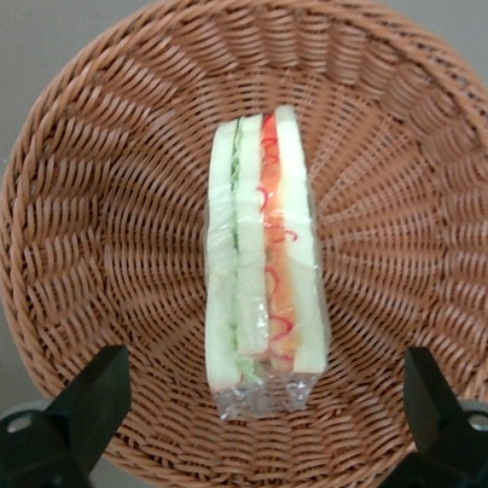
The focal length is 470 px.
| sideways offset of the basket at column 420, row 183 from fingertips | 85 mm to the right |
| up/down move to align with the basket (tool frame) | 44 mm up |
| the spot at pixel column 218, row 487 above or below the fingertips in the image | below |
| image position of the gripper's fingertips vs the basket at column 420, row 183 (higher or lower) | lower |
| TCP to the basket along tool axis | 137 mm |
